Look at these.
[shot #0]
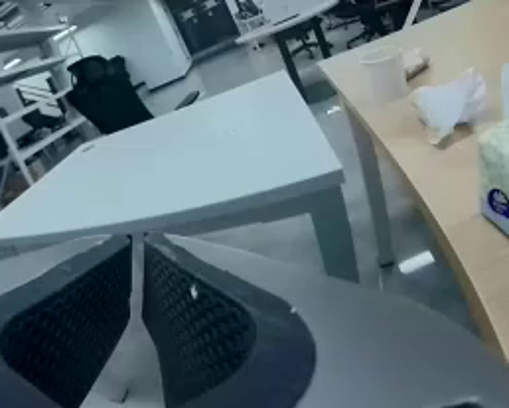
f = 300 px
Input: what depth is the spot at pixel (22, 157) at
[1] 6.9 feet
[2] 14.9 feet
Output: 1
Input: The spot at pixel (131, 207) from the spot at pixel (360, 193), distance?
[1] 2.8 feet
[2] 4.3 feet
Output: 2
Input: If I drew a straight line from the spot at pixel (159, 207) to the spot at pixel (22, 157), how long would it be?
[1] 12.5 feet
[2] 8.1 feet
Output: 2
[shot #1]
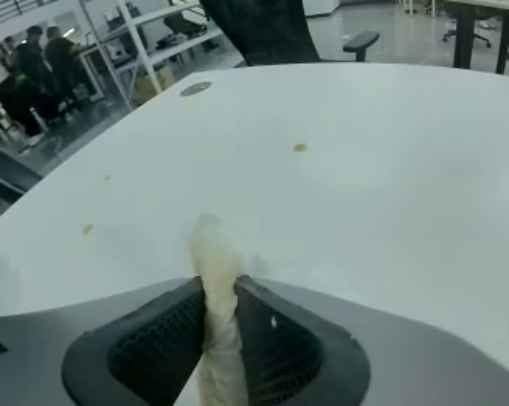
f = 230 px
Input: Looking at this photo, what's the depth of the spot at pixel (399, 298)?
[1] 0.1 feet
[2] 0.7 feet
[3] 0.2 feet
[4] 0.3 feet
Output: 4
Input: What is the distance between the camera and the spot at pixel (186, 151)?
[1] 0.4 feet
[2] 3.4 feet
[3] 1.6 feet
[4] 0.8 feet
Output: 4
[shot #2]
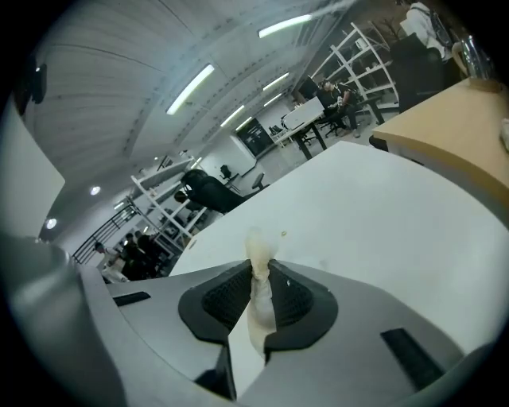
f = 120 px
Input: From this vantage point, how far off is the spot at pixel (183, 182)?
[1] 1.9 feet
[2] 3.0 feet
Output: 2
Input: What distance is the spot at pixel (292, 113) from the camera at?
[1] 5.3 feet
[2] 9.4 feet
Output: 1
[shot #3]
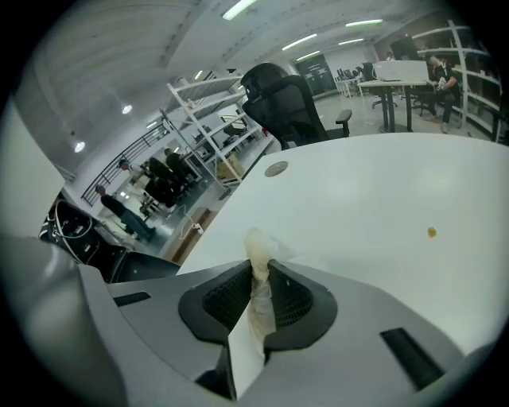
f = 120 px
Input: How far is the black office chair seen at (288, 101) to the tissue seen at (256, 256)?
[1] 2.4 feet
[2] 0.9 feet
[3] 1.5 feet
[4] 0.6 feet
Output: 1
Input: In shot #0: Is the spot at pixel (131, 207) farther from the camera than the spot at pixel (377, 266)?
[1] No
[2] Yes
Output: 1
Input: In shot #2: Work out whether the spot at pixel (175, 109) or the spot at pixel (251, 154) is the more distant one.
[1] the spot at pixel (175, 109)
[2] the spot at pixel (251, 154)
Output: 2
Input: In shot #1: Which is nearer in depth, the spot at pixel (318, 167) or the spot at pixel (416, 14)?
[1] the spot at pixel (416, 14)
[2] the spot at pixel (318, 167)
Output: 2
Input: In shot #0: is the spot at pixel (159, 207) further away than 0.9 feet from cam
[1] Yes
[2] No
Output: 1
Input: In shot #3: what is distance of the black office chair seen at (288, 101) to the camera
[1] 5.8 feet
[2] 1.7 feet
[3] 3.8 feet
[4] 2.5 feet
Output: 2
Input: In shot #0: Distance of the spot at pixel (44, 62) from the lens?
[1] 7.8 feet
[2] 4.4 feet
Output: 1
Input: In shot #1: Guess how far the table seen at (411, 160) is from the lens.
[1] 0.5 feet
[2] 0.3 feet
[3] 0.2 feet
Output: 1
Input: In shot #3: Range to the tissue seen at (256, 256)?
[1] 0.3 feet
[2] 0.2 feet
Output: 1
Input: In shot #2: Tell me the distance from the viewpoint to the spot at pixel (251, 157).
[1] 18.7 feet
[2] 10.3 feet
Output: 1
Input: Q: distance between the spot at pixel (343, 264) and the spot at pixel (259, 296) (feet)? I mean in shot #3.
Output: 0.3 feet.
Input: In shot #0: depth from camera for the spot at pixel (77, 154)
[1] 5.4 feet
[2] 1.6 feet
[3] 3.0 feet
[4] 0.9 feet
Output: 3
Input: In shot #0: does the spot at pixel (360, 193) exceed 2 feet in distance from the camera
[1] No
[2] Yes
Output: 2
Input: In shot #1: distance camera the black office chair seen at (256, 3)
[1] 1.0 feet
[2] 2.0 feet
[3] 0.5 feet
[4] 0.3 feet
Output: 2
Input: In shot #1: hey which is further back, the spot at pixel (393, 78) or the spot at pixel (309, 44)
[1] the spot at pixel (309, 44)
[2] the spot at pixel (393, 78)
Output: 1
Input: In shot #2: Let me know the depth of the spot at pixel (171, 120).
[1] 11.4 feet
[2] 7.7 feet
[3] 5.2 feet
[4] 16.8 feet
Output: 2
